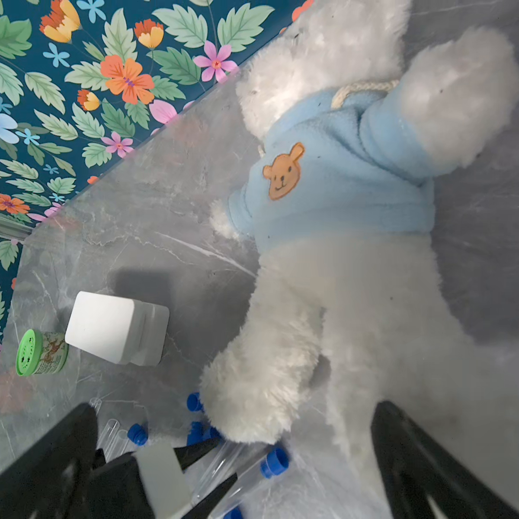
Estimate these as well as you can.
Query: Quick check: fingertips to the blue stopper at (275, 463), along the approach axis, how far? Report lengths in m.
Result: Approximately 0.071 meters.
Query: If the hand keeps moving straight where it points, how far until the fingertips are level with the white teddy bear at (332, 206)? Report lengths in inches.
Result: Something like 3.4 inches.
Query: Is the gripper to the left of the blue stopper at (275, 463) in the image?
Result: Yes.
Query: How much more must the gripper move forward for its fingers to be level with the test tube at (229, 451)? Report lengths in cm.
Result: The test tube at (229, 451): 9.8 centimeters.
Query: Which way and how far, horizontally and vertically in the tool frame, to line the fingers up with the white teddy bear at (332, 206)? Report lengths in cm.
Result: Go 5.5 centimeters to the right and 3.9 centimeters up.
